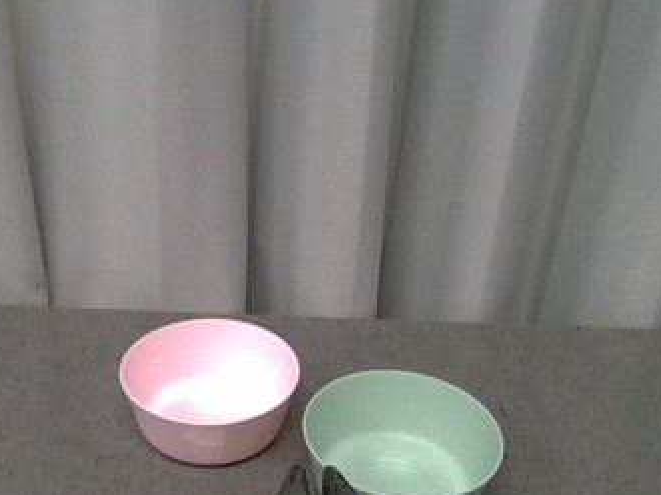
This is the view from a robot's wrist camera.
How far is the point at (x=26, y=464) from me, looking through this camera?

49.1 centimetres

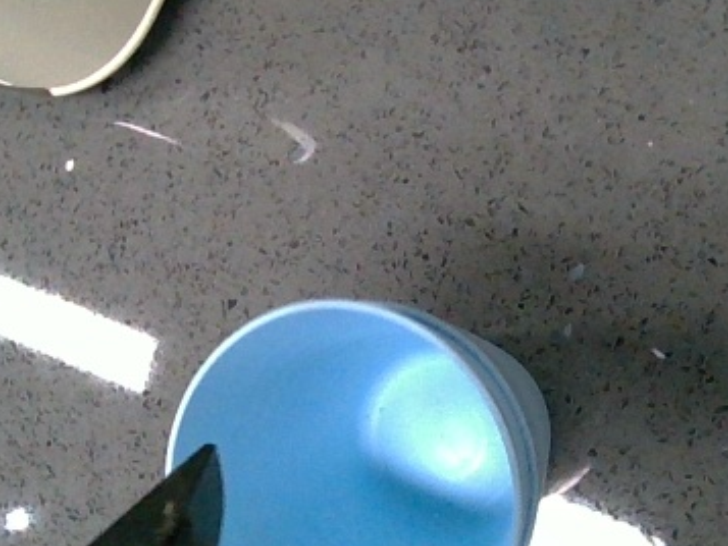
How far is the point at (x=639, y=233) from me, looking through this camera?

23.8 centimetres

